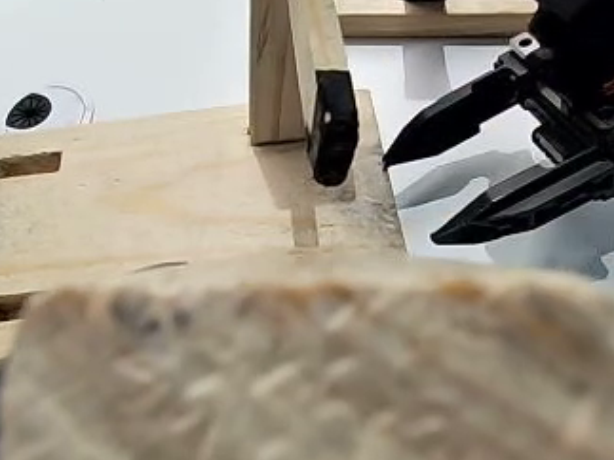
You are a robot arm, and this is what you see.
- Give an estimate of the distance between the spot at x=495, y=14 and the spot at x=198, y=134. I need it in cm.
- Roughly 20.5 centimetres.
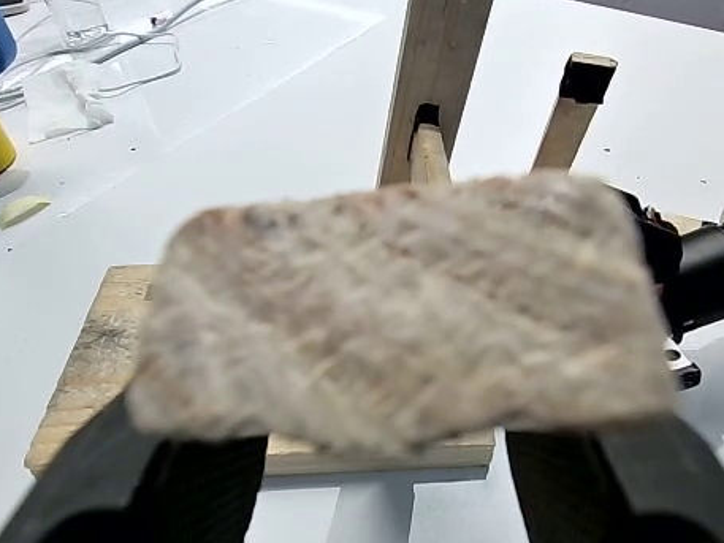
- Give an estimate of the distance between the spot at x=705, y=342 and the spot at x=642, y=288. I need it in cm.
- Roughly 31.9 centimetres.
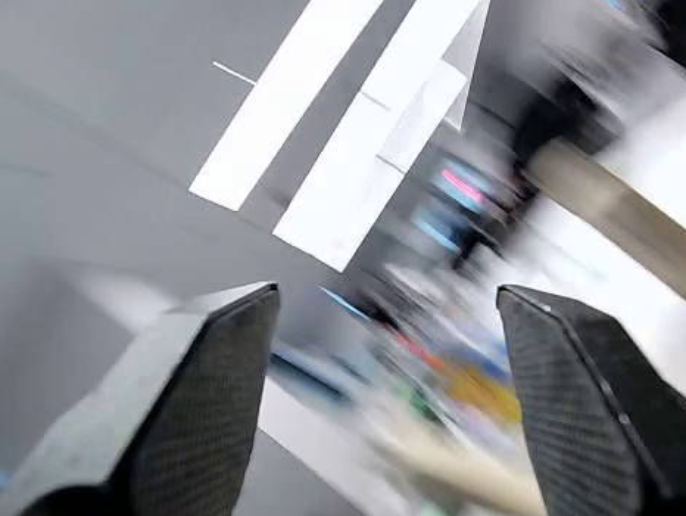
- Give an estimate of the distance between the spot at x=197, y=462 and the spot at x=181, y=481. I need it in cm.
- Roughly 0.4 centimetres.
